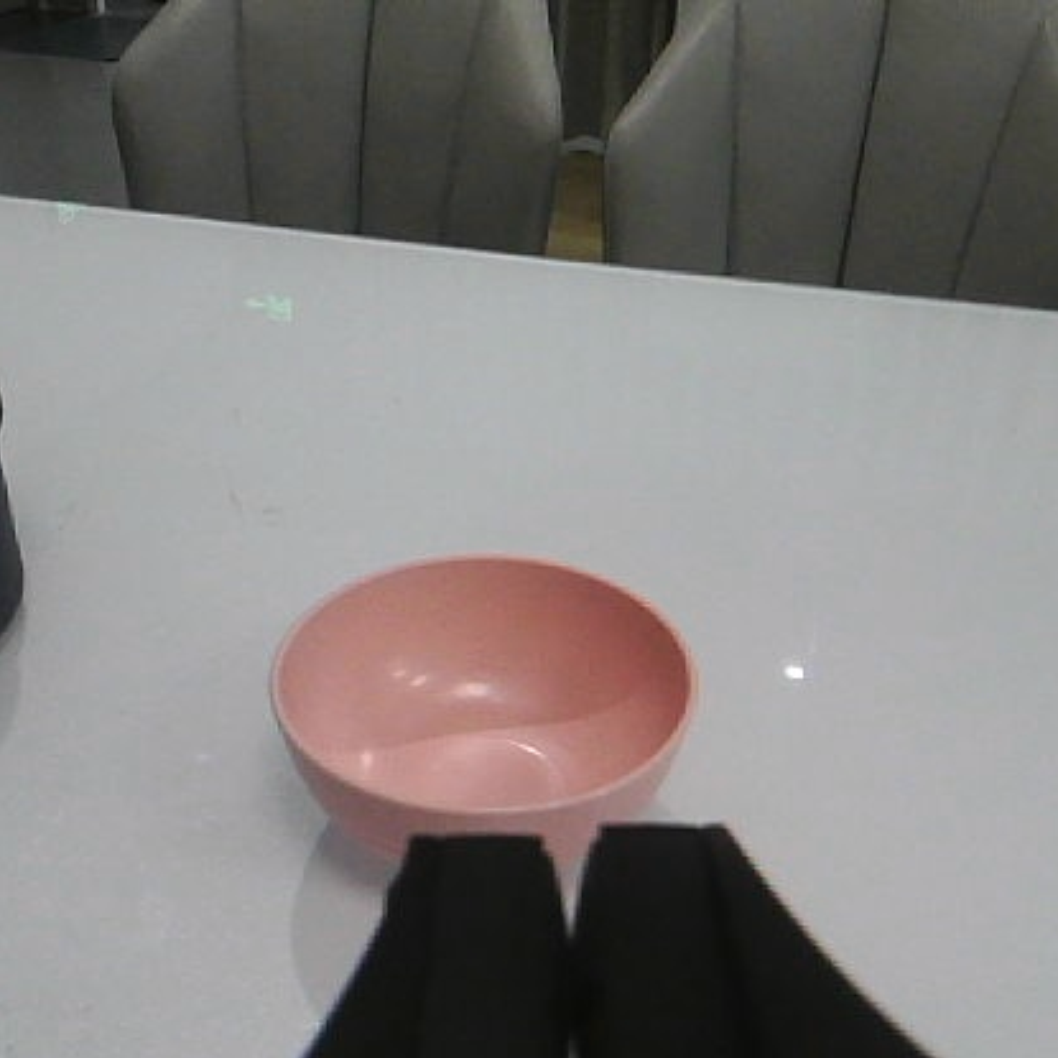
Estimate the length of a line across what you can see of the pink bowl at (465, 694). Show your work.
Real size ≈ 12.9 cm
Opposite edges: (273, 697), (685, 715)
Size in pixels = sqrt((685 - 273)^2 + (715 - 697)^2) = 412 px
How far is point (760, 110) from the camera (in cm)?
123.9
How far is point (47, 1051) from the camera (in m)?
0.344
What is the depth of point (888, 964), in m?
0.379
